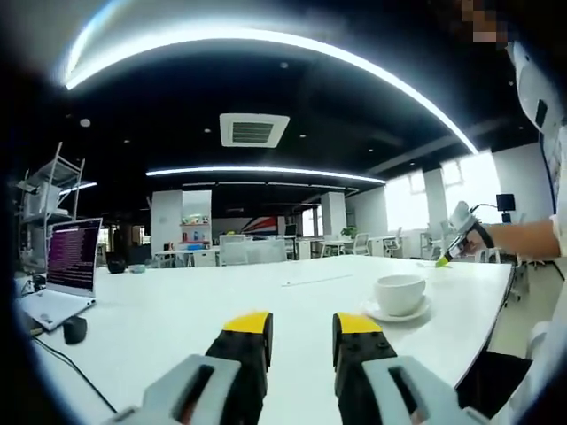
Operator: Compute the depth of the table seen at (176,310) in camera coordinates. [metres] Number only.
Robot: 0.37
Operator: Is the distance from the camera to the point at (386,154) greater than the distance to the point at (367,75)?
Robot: yes
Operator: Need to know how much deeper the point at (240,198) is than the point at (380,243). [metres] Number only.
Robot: 1.17
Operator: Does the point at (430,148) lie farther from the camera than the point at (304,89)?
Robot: yes
